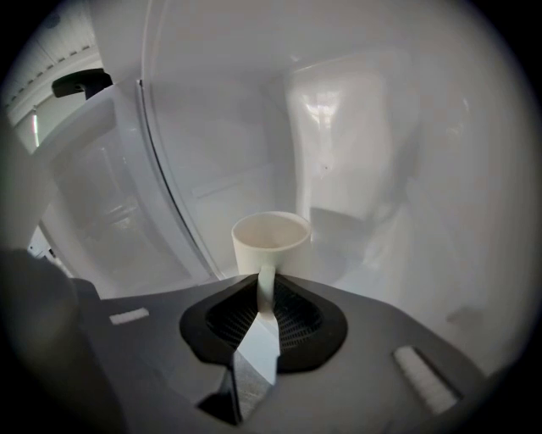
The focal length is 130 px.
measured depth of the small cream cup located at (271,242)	13.8 centimetres.
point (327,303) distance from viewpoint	6.2 centimetres.
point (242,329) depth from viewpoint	7.5 centimetres.
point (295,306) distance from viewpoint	7.3 centimetres.
